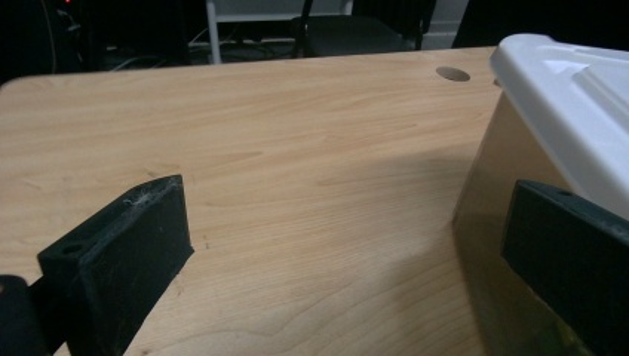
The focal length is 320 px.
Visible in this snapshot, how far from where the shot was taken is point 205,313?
0.186 m

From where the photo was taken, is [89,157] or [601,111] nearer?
[601,111]

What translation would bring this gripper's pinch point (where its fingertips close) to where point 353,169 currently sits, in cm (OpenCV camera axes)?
(2.6, -1.5, 17.9)

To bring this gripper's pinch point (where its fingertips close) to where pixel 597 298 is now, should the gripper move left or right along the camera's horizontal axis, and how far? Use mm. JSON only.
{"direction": "right", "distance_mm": 48}

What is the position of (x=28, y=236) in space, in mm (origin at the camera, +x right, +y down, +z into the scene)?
(-190, 39, 213)

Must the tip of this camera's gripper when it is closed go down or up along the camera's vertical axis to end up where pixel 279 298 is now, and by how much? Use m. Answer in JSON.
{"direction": "down", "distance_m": 0.066}

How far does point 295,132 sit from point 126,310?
0.273 m

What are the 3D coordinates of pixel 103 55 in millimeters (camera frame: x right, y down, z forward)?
(-1142, -663, 1724)

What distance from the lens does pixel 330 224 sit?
243mm

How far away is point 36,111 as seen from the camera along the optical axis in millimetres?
317

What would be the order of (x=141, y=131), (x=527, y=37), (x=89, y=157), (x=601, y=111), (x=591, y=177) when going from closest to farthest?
(x=591, y=177) < (x=601, y=111) < (x=527, y=37) < (x=89, y=157) < (x=141, y=131)

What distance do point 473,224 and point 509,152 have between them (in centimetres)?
7.3

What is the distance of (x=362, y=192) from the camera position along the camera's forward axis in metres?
0.272

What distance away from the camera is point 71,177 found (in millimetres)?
256

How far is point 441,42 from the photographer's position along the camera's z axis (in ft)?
7.741

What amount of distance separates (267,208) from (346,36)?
1028mm

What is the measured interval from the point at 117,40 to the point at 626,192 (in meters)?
2.011

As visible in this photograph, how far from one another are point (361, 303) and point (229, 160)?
16.5 centimetres

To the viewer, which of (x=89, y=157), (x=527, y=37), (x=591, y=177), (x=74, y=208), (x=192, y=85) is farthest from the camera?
(x=192, y=85)

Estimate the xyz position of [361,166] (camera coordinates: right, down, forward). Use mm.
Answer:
(43, -11, 297)

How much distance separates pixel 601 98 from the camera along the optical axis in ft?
0.460

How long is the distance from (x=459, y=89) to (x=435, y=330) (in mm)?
344

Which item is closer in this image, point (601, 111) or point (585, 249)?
point (585, 249)

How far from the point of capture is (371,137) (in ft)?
1.094

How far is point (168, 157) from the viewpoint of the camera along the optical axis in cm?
28.3

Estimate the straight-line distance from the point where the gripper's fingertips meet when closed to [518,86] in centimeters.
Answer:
10.6
